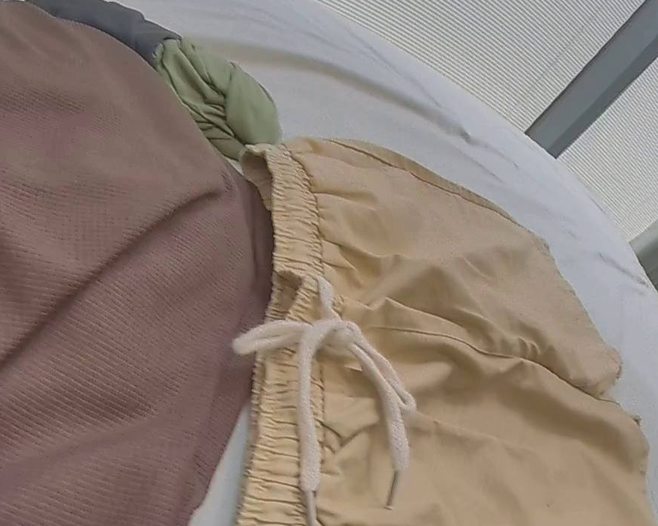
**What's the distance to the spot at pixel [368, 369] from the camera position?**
I'd say 18.7 centimetres.

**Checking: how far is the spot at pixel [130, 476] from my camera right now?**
The depth is 11.0 centimetres.

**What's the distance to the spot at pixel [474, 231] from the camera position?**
The spot at pixel [474, 231] sits about 41.8 centimetres away.

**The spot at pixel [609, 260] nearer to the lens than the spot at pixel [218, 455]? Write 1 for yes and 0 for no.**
0

